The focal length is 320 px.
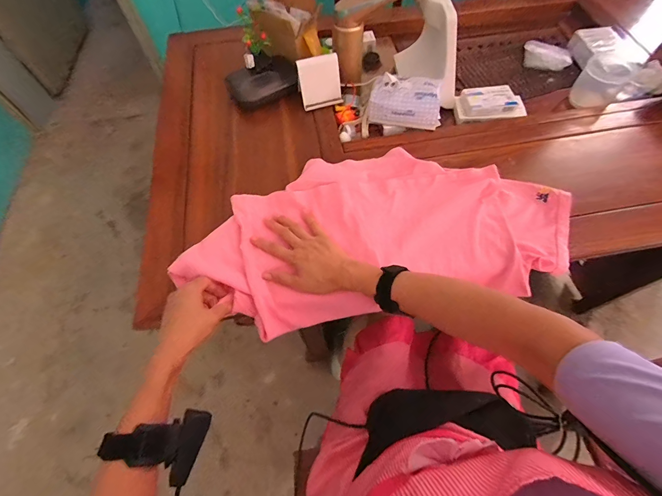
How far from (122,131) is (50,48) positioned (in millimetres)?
707

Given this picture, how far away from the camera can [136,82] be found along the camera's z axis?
180.9 cm

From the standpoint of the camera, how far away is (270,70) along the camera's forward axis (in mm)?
706

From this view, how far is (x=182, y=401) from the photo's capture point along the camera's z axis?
3.830 ft

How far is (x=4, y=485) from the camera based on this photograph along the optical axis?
1.037 m

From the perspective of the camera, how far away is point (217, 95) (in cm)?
72.2

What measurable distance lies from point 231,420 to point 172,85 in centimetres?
107.5

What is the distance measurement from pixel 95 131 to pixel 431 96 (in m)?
1.761

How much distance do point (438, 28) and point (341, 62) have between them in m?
0.203

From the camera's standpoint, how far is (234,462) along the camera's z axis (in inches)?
43.40

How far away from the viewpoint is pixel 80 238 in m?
1.410

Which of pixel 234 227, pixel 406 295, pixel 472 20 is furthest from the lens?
pixel 472 20

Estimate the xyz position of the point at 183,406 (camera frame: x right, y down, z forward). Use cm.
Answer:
(-53.7, 57.7, 117.0)

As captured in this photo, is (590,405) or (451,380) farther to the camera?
(451,380)

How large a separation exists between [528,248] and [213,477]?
120.4cm

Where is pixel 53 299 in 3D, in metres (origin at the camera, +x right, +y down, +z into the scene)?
(-1.087, 0.201, 1.259)

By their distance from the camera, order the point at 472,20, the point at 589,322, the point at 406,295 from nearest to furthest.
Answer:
the point at 406,295 < the point at 472,20 < the point at 589,322

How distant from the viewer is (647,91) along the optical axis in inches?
29.02

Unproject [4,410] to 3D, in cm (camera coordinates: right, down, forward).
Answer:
(-110.8, 55.3, 108.9)

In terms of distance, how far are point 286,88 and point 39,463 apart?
1.438 m

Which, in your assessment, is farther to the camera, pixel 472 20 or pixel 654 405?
pixel 472 20

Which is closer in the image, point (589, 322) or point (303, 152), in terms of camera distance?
point (303, 152)

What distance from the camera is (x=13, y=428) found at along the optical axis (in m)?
1.084
